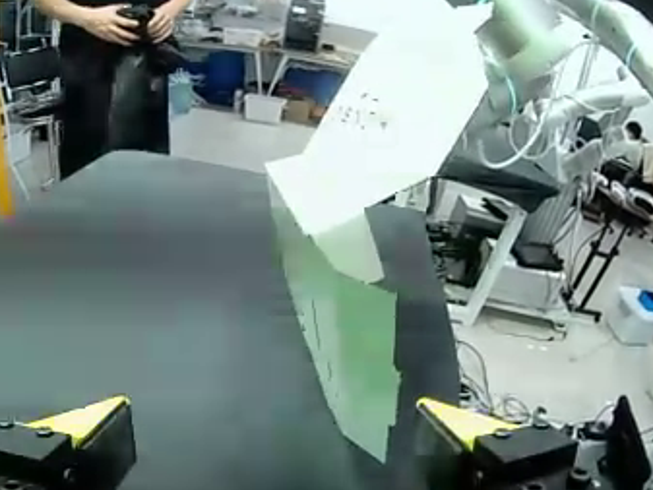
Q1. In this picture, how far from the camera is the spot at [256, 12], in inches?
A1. 168.1 in

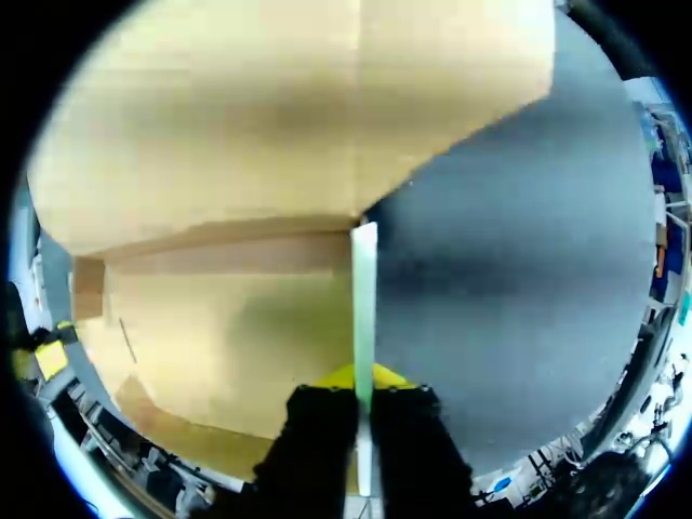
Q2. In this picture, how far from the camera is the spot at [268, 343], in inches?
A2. 4.7 in

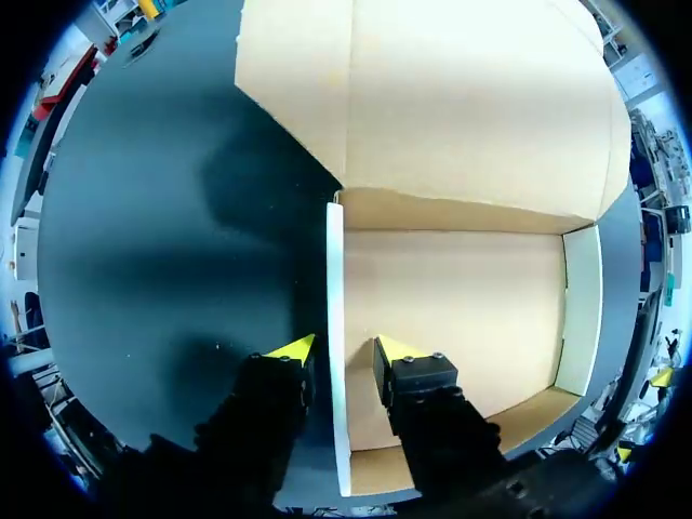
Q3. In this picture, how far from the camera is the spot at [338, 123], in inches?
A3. 2.5 in

